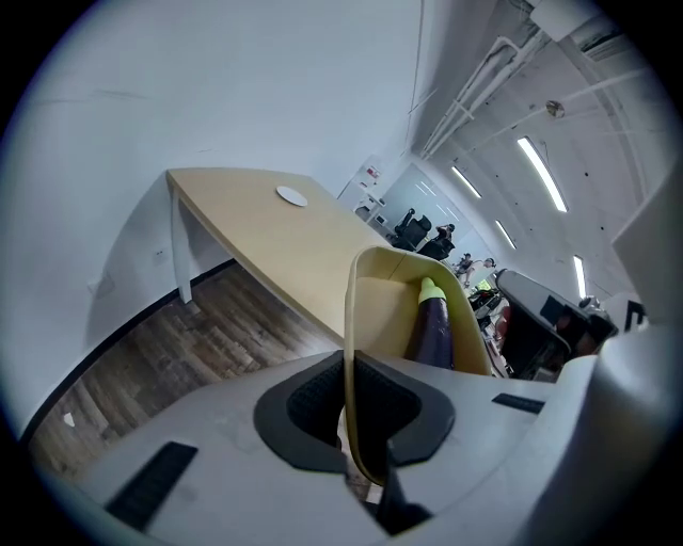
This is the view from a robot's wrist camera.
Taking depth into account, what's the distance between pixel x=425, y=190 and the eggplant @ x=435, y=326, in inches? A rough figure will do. 207in.
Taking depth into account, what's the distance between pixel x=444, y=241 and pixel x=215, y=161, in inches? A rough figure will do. 113in.
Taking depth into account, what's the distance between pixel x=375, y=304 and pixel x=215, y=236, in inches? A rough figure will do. 16in.
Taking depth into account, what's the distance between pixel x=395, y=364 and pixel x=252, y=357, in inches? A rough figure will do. 38in.
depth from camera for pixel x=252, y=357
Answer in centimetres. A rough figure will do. 77cm.
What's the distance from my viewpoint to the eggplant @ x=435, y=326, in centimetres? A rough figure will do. 14cm.
